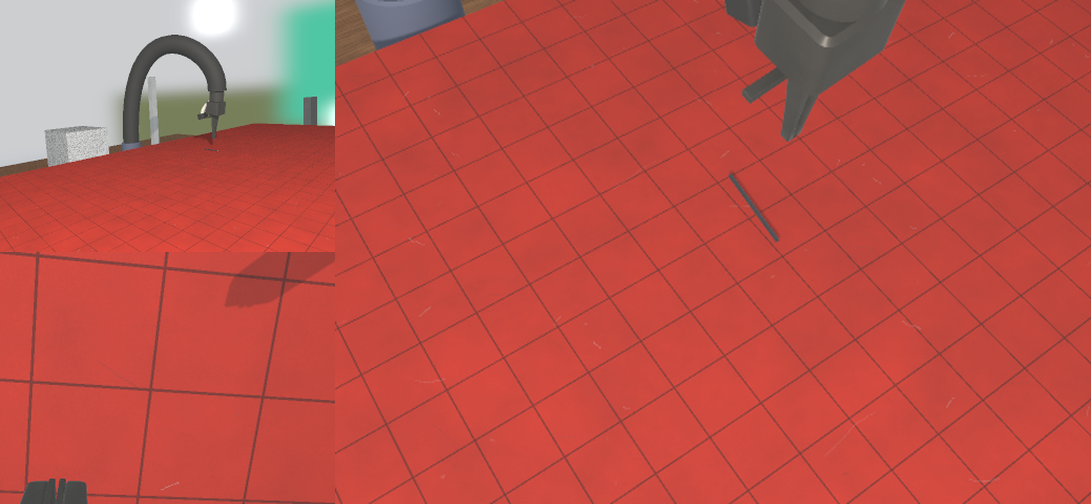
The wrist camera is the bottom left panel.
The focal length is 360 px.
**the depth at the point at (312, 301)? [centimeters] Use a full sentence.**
Looking through the camera, the point at (312, 301) is about 13.4 cm away.

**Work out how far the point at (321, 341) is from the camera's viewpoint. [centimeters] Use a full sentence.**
The point at (321, 341) has a depth from the camera of 13.9 cm.

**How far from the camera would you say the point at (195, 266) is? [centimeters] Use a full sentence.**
The point at (195, 266) lies at roughly 12.1 cm from the camera.

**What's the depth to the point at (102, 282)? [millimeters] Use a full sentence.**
In camera coordinates, the point at (102, 282) has a depth of 115 mm.

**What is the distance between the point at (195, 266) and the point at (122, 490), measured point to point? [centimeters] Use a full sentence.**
The segment joining the point at (195, 266) and the point at (122, 490) has a length of 8.3 cm.

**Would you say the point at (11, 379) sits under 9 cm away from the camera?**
No.

